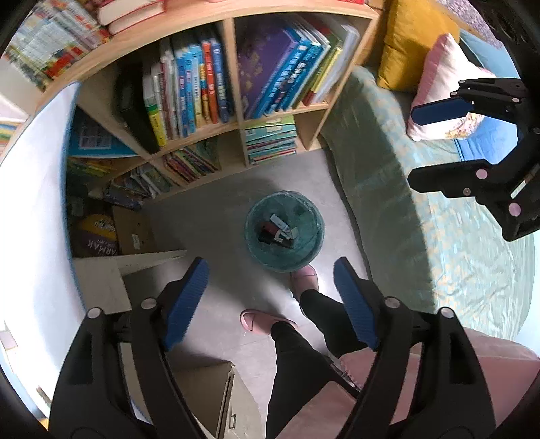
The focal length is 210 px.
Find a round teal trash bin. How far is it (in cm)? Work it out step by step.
Pixel: (293, 208)
Endpoints: (265, 197), (302, 266)
Size in pixels = sqrt((302 - 265)^2 + (266 - 197)^2) = 78 px
True size: about 23.8 cm
Distance from the camera = focal length * true size / size in pixels = 210 * 23.8 / 78 = 64.1 cm
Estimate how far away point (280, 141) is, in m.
0.761
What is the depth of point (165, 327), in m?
0.063
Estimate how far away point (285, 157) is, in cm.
91.3
